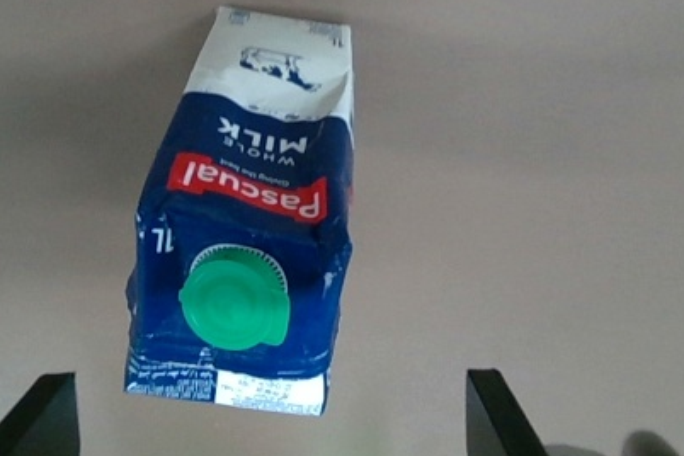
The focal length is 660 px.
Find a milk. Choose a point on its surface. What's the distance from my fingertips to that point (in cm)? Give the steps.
Where the fingertips would meet: at (272, 381), depth ~ 16.4 cm
Milk: at (244, 242), depth ~ 21.0 cm
Forward = object depth - fingertip depth = 21.0 - 16.4 = 4.6 cm
Right of the fingertips ~ -1.2 cm
Down from the fingertips ~ -2.8 cm
Distance = sqrt(forward**2 + right**2 + down**2) = sqrt(4.6**2 + (-1.2)**2 + (-2.8)**2) = 5.5 cm
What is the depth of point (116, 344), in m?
0.480
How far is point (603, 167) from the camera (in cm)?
41.2
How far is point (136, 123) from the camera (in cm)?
39.7
